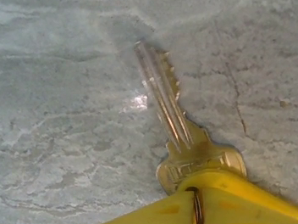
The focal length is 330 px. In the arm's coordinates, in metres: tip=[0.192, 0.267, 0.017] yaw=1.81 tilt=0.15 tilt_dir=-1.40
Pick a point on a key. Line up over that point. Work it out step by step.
Key: at (179, 132)
Where the gripper would land: (202, 192)
Gap right in the image ≈ -0.005 m
Gap up in the image ≈ 0.021 m
Image right, in the arm's axes = (cos(yaw), sin(yaw)) = (cos(1.81), sin(1.81)) = (-0.237, 0.972)
Image up, in the arm's axes = (-sin(yaw), cos(yaw)) = (-0.972, -0.237)
Move = gap right · image right + gap up · image up = -0.005 · (-0.237, 0.972) + 0.021 · (-0.972, -0.237) = (-0.019, -0.010) m
New position = tip + move = (0.192, 0.267) + (-0.019, -0.010) = (0.173, 0.257) m
Distance to move = √((-0.019)² + (-0.010)²) = 0.021 m
Lined up before moving (within 0.02 m)? 0.021 ≥ 0.02, so no
